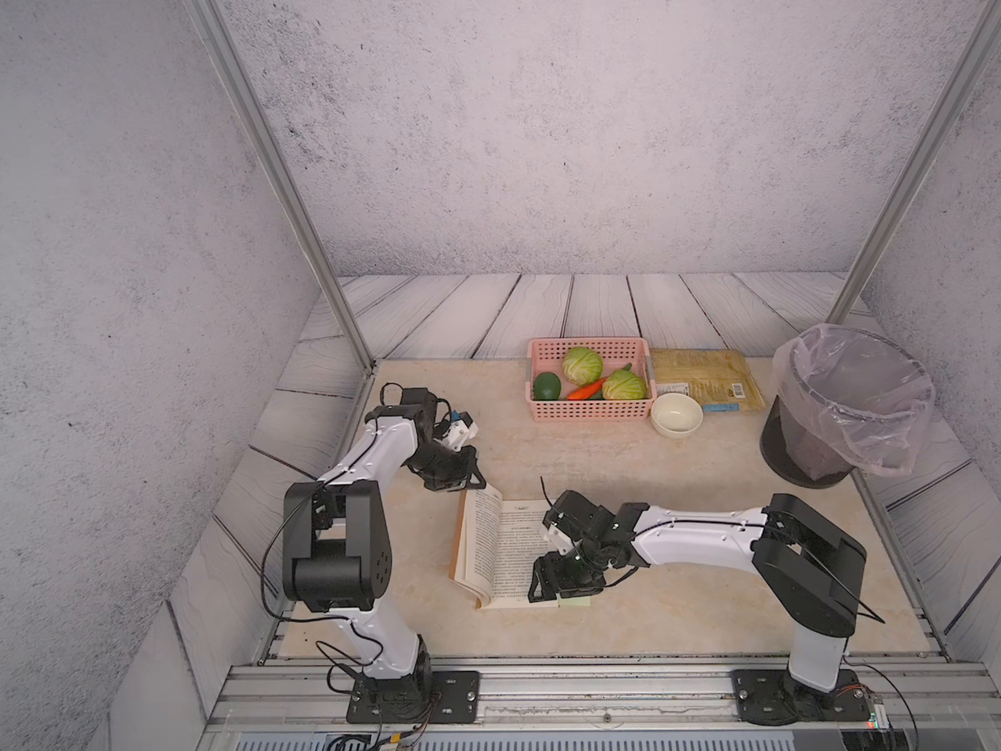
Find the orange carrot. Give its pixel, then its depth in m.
(582, 393), 1.141 m
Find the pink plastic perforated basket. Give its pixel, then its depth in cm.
(543, 355), 121.0 cm
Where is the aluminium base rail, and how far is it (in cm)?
(943, 710), 72.8 cm
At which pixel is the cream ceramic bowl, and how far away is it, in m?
(674, 415), 1.082 m
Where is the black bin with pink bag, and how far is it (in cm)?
(849, 398), 93.6 cm
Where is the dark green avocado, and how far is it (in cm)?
(547, 386), 112.5 cm
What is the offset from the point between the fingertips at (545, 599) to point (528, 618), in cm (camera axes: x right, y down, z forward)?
-3.1, 4.0, 1.4
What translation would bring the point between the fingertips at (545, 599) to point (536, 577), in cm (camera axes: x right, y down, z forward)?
-1.4, -5.2, -3.8
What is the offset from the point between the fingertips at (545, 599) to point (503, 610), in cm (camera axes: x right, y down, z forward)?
-7.7, 3.0, 2.4
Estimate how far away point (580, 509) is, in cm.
69.3
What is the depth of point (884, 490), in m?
1.01
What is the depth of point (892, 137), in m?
0.86
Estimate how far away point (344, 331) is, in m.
1.16
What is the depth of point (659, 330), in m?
1.20
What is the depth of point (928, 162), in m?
0.86
